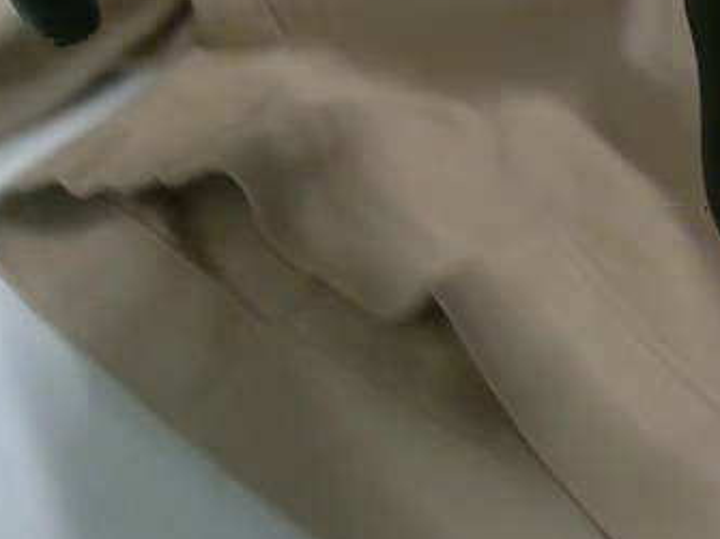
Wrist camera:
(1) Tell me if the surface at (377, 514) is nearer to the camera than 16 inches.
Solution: Yep
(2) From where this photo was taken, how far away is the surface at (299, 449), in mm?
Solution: About 187 millimetres
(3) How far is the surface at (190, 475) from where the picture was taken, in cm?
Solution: About 18.3 centimetres
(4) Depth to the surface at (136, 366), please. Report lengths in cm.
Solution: About 20.6 centimetres
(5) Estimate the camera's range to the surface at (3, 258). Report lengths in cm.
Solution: About 24.1 centimetres
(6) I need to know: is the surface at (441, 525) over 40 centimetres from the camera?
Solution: Nope
